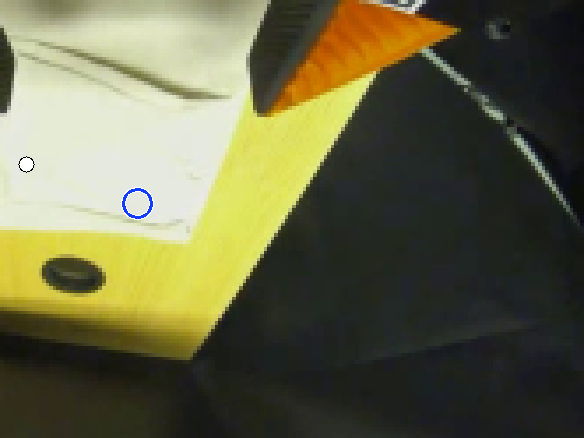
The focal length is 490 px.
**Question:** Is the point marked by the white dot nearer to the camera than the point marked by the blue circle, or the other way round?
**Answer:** the point marked by the white dot

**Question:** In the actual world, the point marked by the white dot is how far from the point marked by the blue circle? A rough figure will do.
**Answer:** 0.08 m

